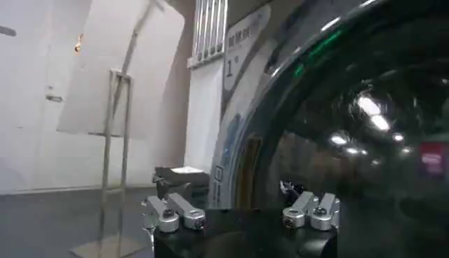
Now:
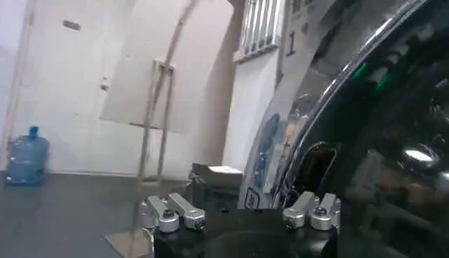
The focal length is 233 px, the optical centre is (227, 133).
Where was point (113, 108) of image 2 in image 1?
[71, 119]
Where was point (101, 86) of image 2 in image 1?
[47, 96]
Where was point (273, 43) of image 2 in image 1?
[223, 50]
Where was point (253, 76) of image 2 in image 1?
[207, 80]
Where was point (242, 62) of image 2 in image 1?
[196, 68]
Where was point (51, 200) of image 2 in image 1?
out of view
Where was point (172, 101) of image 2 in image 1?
[131, 109]
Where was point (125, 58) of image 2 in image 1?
[80, 69]
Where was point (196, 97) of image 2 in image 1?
[154, 104]
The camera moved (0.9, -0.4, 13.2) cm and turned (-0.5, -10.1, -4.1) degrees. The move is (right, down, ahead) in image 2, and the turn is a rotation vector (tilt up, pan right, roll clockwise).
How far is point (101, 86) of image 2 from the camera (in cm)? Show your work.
In image 1: (47, 96)
Lens distortion: small
Corrected for the turn = (47, 96) rotated by (0.5, 10.1, 4.1) degrees = (108, 88)
Shift in x = 108 - 101 = 7 px, too small to triangulate
Depth by eye ≈ 287.2 cm
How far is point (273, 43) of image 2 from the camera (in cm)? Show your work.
In image 1: (223, 50)
Lens distortion: small
Corrected for the turn = (223, 50) rotated by (0.5, 10.1, 4.1) degrees = (271, 48)
Shift in y = 48 - 43 = 5 px, too small to triangulate
Depth by eye ≈ 203.1 cm
